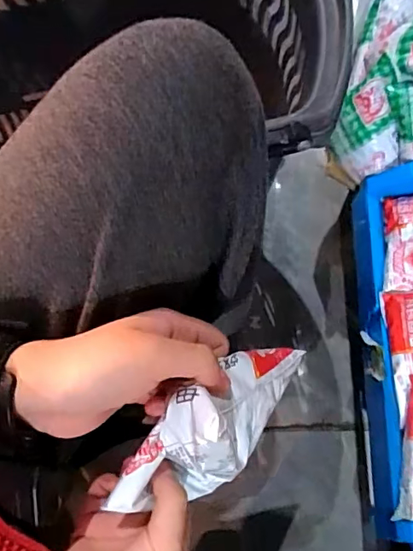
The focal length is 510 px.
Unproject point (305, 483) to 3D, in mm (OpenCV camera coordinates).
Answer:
(138, 290, 683)

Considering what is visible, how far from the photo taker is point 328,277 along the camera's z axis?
0.792 meters

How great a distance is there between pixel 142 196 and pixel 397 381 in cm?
38.1

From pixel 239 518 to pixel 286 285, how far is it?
35.7cm

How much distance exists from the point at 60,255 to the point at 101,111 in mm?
70

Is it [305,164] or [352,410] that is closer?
[352,410]

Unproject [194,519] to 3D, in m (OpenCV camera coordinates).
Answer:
(-0.016, 0.333, 0.658)

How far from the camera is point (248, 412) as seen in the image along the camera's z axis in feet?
0.950

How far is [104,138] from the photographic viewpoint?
24.3cm

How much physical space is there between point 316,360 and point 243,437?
47.1 centimetres

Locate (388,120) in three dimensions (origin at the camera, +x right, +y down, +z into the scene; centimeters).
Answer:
(20.2, -16.7, 60.3)

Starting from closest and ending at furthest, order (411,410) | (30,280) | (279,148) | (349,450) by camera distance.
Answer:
1. (30,280)
2. (279,148)
3. (411,410)
4. (349,450)

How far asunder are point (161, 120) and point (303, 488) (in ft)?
1.939

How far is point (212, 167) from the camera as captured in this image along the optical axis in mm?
254

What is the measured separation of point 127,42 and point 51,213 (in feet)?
0.279

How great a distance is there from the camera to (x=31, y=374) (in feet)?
0.771

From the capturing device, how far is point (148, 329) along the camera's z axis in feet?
0.838

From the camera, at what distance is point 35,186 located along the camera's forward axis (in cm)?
25.2

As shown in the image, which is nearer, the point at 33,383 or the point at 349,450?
the point at 33,383

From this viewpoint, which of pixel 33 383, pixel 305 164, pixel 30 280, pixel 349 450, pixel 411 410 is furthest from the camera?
pixel 305 164

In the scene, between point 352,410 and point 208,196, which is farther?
point 352,410

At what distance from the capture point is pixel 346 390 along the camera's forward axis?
2.403 feet

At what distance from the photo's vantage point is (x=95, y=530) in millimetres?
293
